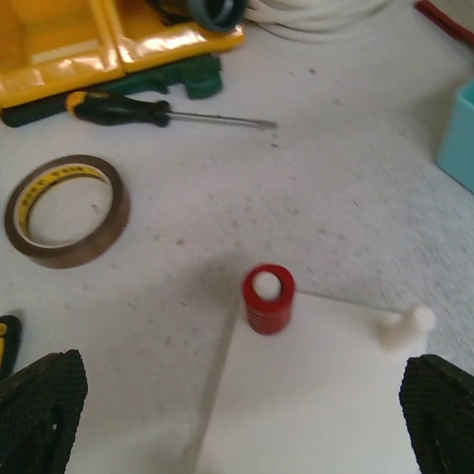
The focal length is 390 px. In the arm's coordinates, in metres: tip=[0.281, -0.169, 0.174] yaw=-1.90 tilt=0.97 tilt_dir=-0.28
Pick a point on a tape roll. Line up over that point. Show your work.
Tape roll: at (65, 256)
Spot straight below the gripper: (269, 427)
Offset right in the picture ~ -0.148 m
Offset up in the picture ~ 0.117 m
Picture right, in the arm's axes = (cos(yaw), sin(yaw)) = (cos(-1.90), sin(-1.90)) = (-0.323, -0.946)
Picture up, in the arm's axes = (-sin(yaw), cos(yaw)) = (0.946, -0.323)
Move = offset right * picture right + offset up * picture up = -0.148 * (-0.323, -0.946) + 0.117 * (0.946, -0.323) = (0.158, 0.102) m
Target = tip + move = (0.281, -0.169) + (0.158, 0.102) = (0.439, -0.067) m
Length of the move = sqrt(0.158**2 + 0.102**2) = 0.188 m
Lined up to begin with (within 0.02 m)? 0.188 >= 0.02, so no
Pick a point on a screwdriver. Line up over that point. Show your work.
Screwdriver: at (96, 108)
Spot straight below the gripper: (269, 427)
Offset right in the picture ~ -0.148 m
Offset up in the picture ~ 0.263 m
Picture right, in the arm's axes = (cos(yaw), sin(yaw)) = (cos(-1.90), sin(-1.90)) = (-0.323, -0.946)
Picture up, in the arm's axes = (-sin(yaw), cos(yaw)) = (0.946, -0.323)
Move = offset right * picture right + offset up * picture up = -0.148 * (-0.323, -0.946) + 0.263 * (0.946, -0.323) = (0.297, 0.055) m
Target = tip + move = (0.281, -0.169) + (0.297, 0.055) = (0.578, -0.114) m
Length of the move = sqrt(0.297**2 + 0.055**2) = 0.302 m
Lined up to begin with (within 0.02 m)? 0.302 >= 0.02, so no
